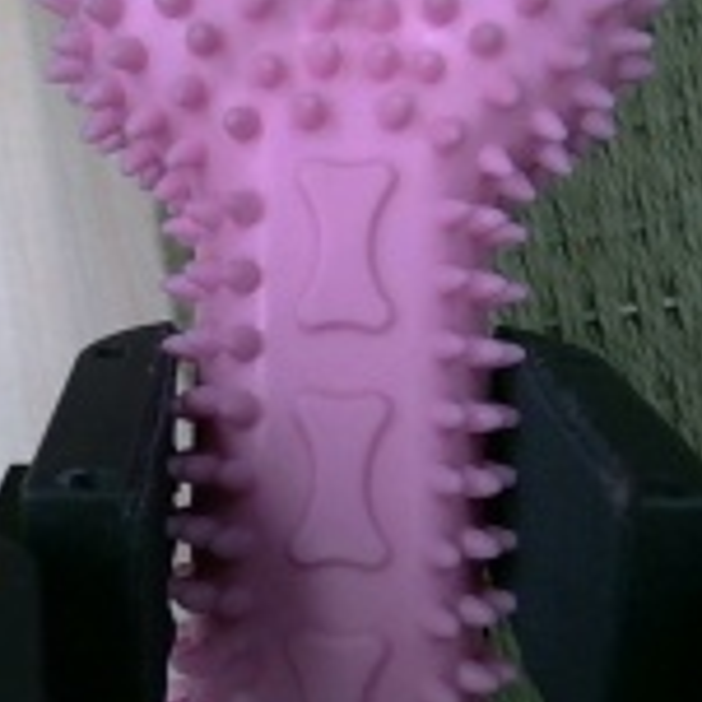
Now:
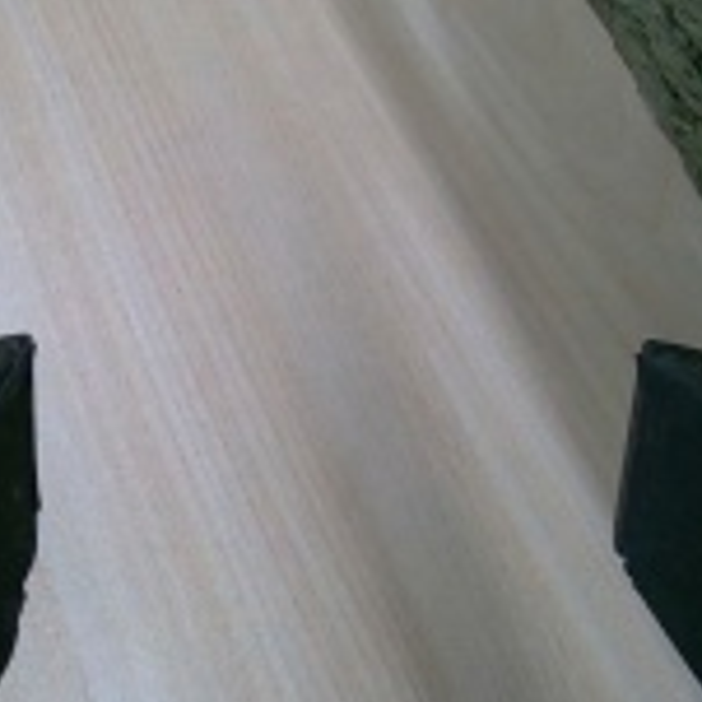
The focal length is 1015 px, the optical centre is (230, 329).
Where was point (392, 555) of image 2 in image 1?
out of view
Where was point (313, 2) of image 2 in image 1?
hidden
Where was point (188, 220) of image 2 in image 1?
out of view
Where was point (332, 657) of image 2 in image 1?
out of view
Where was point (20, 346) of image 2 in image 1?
on the gripper
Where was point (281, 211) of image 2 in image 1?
out of view
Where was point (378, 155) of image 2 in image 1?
out of view
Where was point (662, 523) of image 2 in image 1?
on the gripper
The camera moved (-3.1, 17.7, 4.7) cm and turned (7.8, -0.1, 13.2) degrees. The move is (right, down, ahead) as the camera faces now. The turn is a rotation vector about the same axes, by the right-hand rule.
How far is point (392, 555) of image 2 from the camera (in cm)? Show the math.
Match in image 1: out of view, so can't triangulate
Depth by eye ≈ 17.8 cm
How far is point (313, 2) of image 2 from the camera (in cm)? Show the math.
Match in image 1: hidden, so can't triangulate
Depth by eye ≈ 20.4 cm
